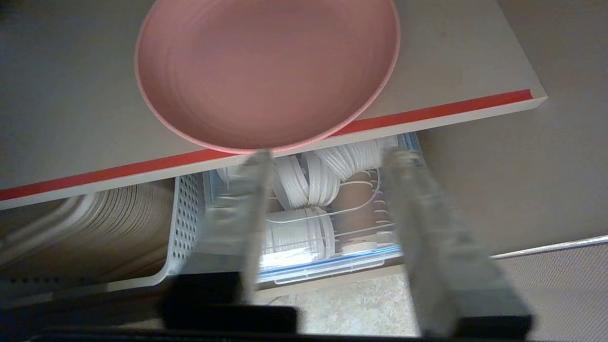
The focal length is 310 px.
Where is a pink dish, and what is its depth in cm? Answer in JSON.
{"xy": [262, 71], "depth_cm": 25.5}
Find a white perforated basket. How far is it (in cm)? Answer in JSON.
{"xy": [17, 289], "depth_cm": 43.6}
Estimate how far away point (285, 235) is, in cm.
41.1
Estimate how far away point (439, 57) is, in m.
0.240
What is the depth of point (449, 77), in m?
0.233
